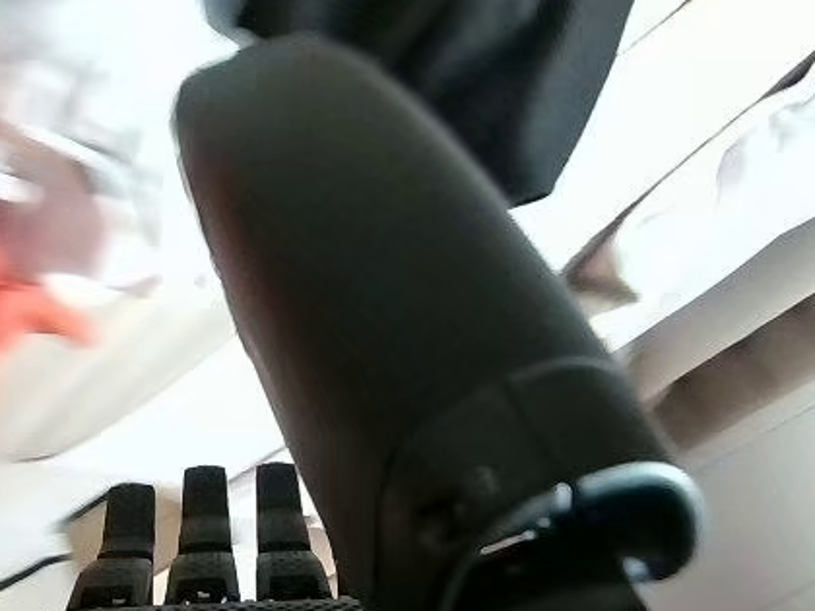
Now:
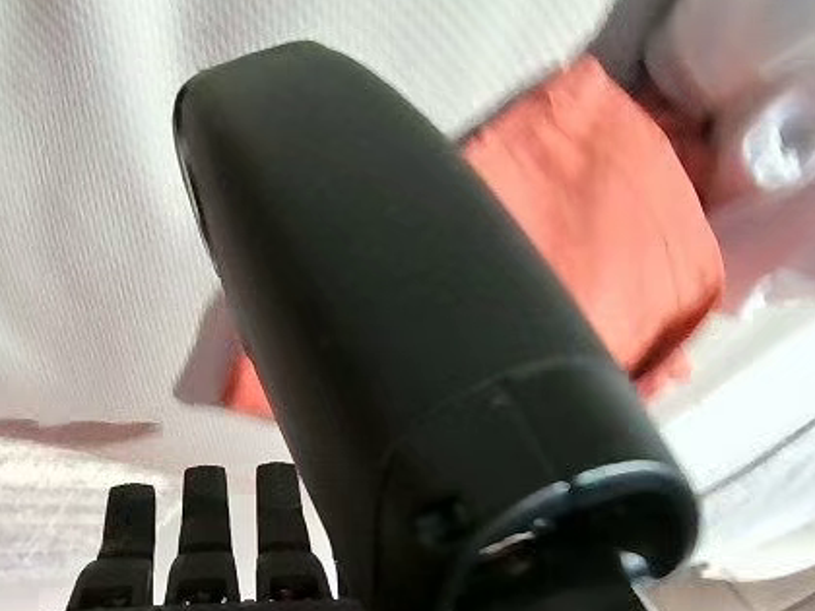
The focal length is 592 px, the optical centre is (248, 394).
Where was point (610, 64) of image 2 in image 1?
out of view
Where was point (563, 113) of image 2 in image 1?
out of view
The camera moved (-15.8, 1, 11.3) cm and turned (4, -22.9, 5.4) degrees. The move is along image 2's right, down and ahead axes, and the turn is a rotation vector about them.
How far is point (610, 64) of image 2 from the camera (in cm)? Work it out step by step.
In image 1: out of view, so can't triangulate
Depth by eye ≈ 18.5 cm
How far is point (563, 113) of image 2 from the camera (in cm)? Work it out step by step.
In image 1: out of view, so can't triangulate
Depth by eye ≈ 18.1 cm
